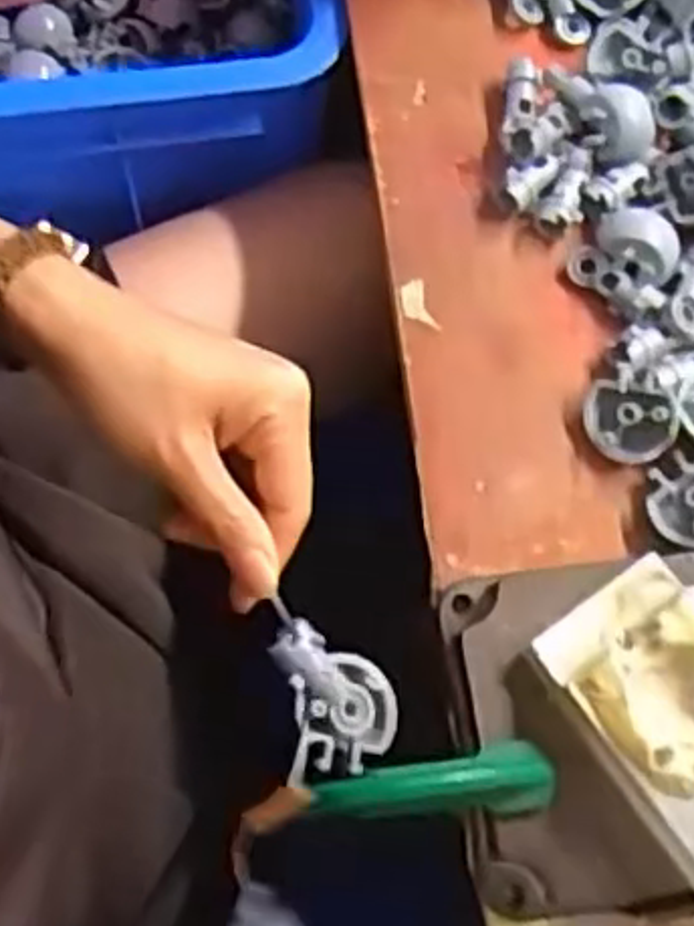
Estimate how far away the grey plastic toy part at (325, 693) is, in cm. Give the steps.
Edge pixels: (276, 597), (299, 790)
True size ≈ 6.9 cm
Size in pixels = sqrt((299 - 276)^2 + (790 - 597)^2) = 194 px
Focal length ≈ 1180 px
Distance = focal length * true size / size in pixels = 1180 * 6.9 / 194 = 42.0 cm
